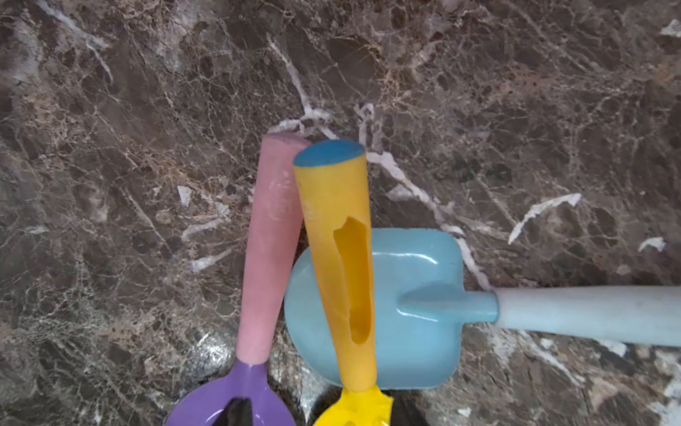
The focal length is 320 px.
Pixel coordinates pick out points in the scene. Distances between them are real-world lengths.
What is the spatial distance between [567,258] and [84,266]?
0.255 meters

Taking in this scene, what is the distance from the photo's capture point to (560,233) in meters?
0.171

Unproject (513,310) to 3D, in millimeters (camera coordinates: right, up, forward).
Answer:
(79, -42, 151)

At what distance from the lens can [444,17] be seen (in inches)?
6.96

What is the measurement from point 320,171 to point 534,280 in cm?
13.2

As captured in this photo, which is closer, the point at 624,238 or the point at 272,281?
the point at 272,281

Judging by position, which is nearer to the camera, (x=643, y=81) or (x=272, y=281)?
(x=272, y=281)

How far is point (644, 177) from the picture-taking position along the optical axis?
0.570 ft

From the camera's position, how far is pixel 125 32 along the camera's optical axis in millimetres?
173

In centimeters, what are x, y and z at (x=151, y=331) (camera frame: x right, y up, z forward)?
(-10.2, -6.0, 16.4)

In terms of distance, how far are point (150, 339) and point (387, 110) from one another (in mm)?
170

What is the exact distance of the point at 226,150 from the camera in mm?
170

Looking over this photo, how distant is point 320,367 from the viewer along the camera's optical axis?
15.4 cm

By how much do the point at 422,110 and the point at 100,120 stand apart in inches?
6.81

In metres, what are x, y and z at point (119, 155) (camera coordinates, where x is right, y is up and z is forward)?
(-0.120, 0.029, 0.169)

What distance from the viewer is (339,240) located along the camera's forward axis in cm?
11.2

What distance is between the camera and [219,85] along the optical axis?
0.566 feet

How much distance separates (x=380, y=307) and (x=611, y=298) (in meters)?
0.101

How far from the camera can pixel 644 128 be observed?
0.175 m

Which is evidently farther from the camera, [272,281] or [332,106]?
[332,106]

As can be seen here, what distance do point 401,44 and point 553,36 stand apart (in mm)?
77
